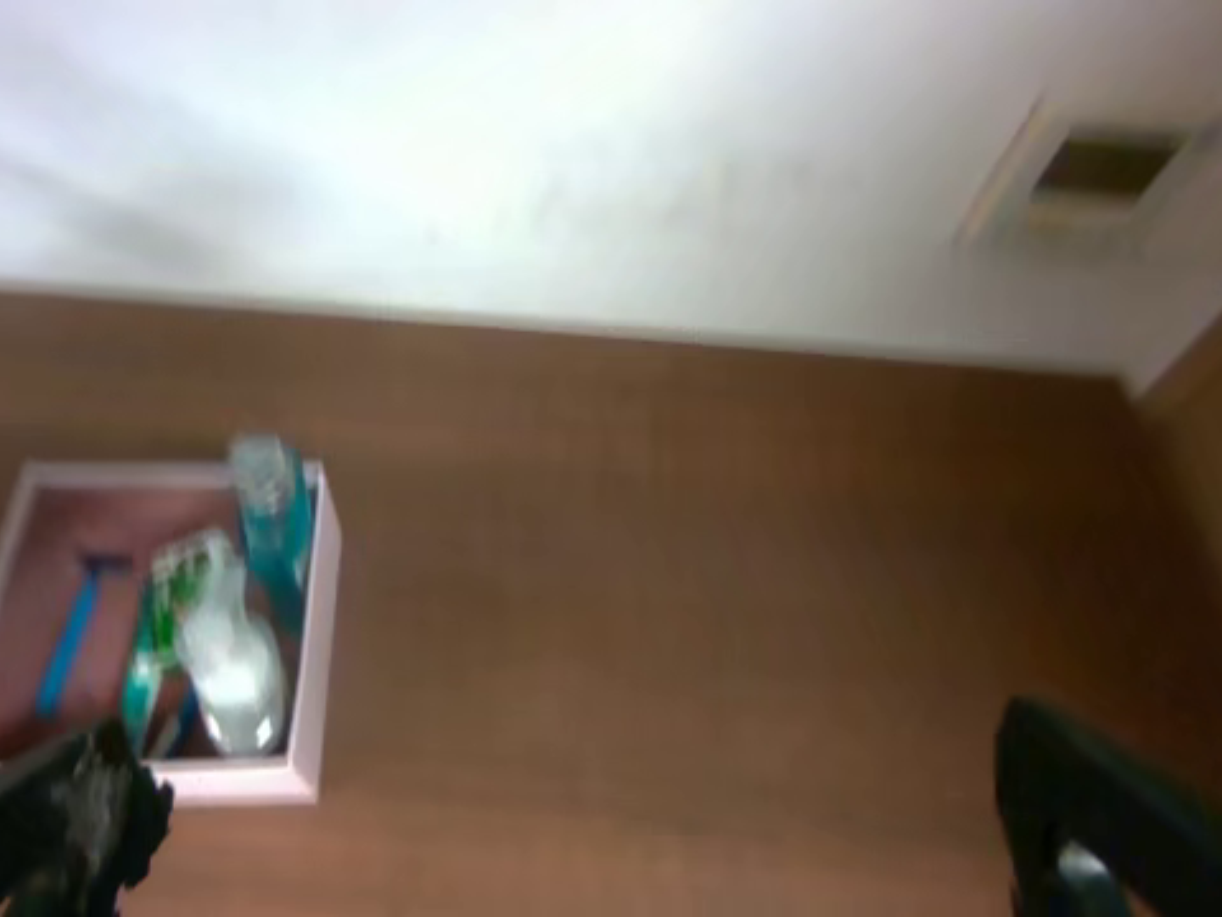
Give me the range from the camera to the bottle near (271, 485). Use cm.
around 45.4 cm
Exceeds 6.3 cm in width: the bottle near (271, 485)? Yes or no?
no
